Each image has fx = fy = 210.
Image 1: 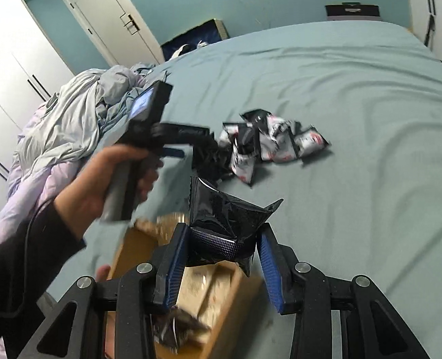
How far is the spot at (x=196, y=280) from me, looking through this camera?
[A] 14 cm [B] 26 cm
[B]
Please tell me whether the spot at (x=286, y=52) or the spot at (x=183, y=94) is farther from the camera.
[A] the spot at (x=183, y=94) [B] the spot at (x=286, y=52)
[A]
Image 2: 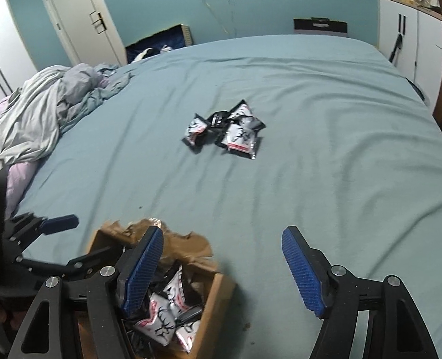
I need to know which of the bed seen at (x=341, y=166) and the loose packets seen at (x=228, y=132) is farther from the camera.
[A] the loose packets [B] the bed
[A]
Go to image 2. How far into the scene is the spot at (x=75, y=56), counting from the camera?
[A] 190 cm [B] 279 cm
[A]
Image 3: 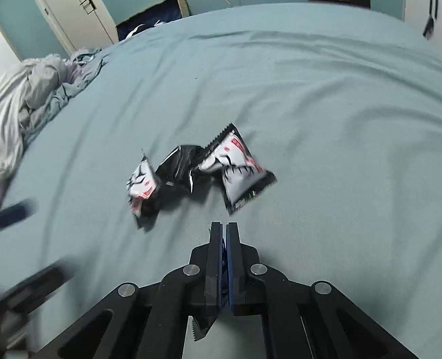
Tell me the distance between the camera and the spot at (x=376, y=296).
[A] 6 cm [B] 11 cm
[B]
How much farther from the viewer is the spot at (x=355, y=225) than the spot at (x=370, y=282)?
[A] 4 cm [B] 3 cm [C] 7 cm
[B]
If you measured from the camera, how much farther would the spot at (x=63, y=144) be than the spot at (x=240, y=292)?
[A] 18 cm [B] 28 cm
[B]
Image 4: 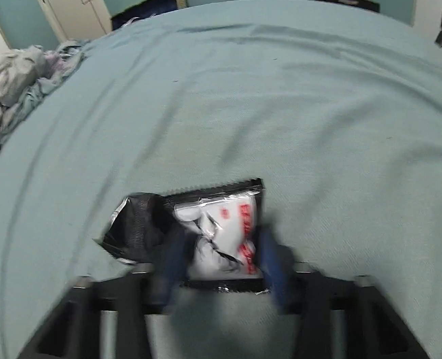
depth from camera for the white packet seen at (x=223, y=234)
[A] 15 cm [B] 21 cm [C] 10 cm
[C]
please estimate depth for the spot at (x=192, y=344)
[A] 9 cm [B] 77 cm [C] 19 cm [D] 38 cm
[A]
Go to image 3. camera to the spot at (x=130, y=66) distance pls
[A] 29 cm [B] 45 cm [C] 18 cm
[B]
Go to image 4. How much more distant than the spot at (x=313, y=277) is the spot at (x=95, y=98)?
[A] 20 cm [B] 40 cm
[A]
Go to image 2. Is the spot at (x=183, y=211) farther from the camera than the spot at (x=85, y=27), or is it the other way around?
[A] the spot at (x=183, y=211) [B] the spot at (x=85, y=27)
[B]
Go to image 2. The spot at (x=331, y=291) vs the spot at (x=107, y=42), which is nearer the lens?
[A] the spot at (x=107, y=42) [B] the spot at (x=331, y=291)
[B]
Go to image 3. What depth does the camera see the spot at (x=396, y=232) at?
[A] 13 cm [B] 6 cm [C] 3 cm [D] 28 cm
[A]
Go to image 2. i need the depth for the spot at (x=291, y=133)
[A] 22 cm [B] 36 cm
[B]
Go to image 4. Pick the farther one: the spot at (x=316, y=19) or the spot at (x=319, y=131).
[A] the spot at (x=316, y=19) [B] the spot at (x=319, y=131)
[A]
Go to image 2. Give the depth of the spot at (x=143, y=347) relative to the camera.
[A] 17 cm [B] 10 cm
[A]
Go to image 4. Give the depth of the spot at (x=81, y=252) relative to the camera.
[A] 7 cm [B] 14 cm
[B]
